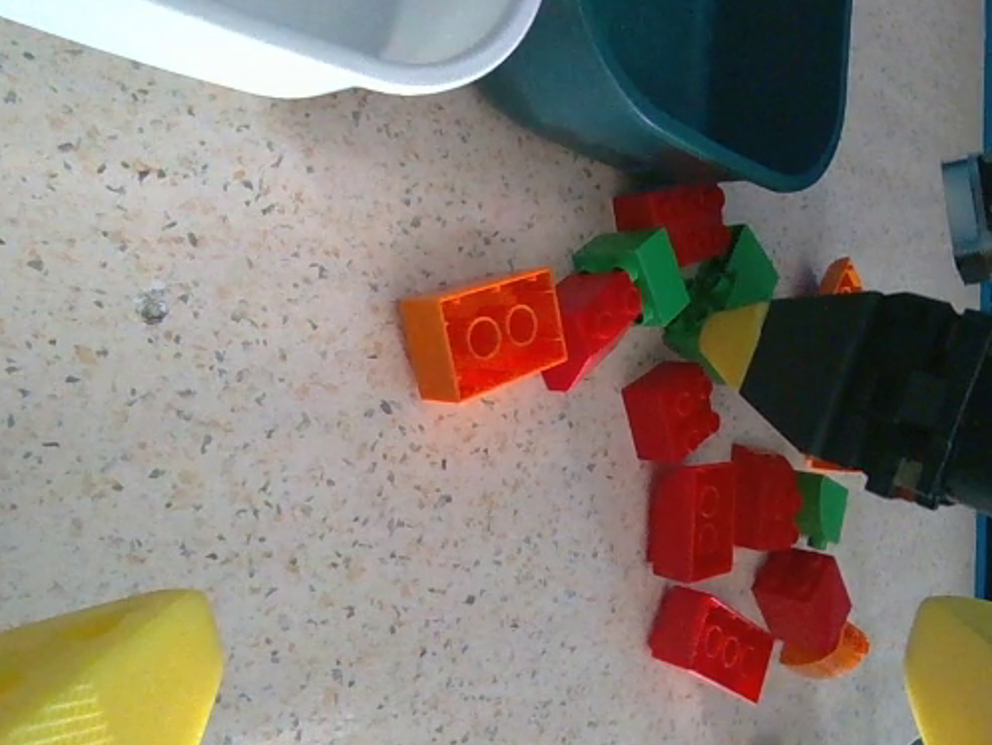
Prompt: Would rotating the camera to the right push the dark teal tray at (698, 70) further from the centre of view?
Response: no

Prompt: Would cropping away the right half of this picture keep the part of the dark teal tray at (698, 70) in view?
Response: no

